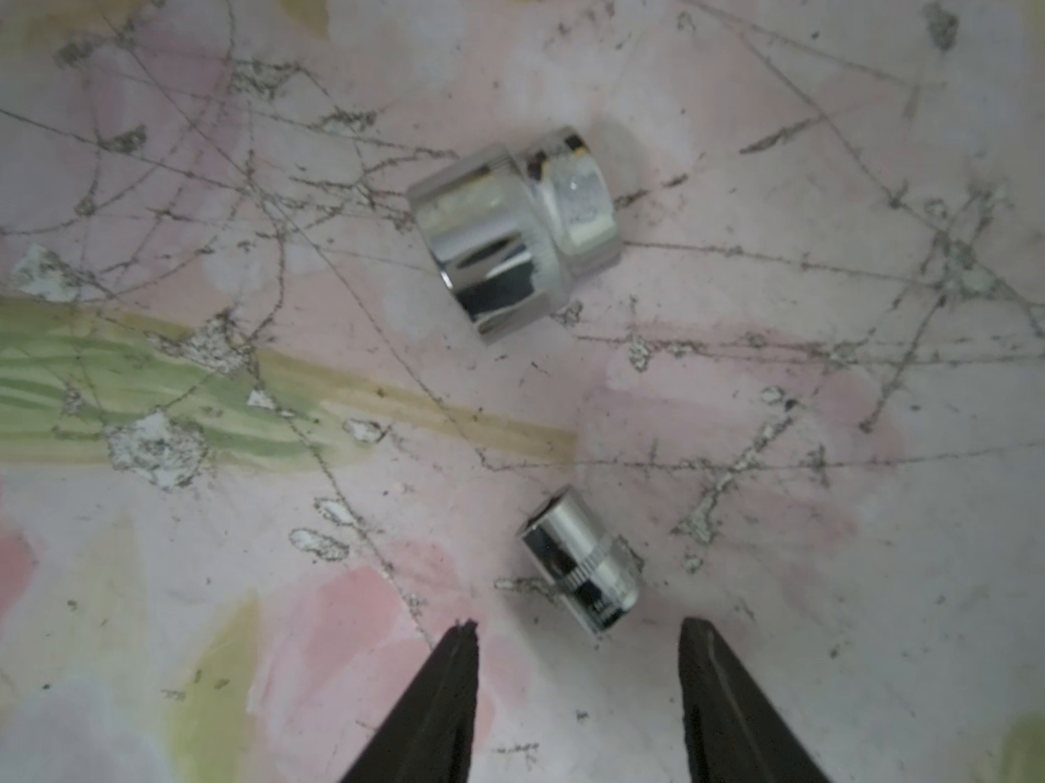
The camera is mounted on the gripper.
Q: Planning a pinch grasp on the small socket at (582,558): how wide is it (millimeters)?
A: 16 mm
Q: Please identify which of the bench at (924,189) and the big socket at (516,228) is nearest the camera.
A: the big socket
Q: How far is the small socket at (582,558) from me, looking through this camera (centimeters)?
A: 9.7 cm
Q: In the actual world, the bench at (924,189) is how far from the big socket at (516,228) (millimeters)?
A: 89 mm
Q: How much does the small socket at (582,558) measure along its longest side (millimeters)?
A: 27 mm
